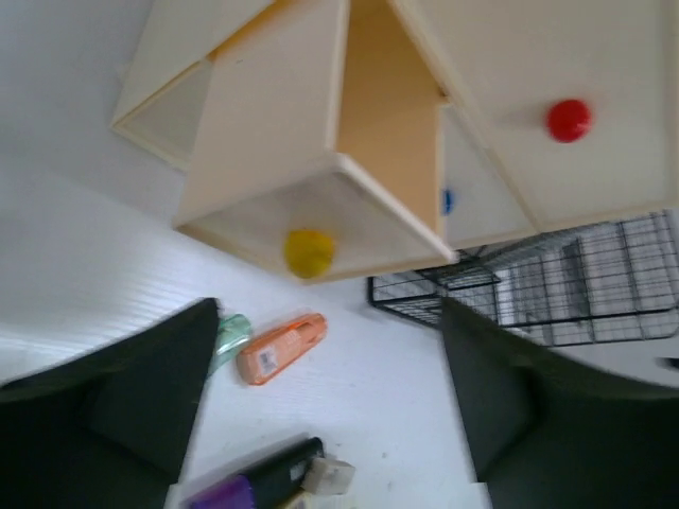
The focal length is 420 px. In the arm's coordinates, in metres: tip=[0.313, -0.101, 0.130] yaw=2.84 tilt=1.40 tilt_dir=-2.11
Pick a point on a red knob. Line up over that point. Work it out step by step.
Red knob: at (569, 117)
Where the gripper would land: (148, 344)
Offset right in the picture ≈ 0.065 m
Offset up in the picture ≈ 0.084 m
Picture right, in the arm's axes = (cos(yaw), sin(yaw)) = (cos(2.84), sin(2.84)) = (-0.955, 0.297)
Picture up, in the arm's axes = (-sin(yaw), cos(yaw)) = (-0.297, -0.955)
Move = offset right · picture right + offset up · picture up = 0.065 · (-0.955, 0.297) + 0.084 · (-0.297, -0.955) = (-0.087, -0.061) m
Target = tip + move = (0.313, -0.101) + (-0.087, -0.061) = (0.226, -0.162) m
Length of the move = √((-0.087)² + (-0.061)²) = 0.106 m
Lined up to begin with (within 0.02 m)? 0.106 ≥ 0.02, so no
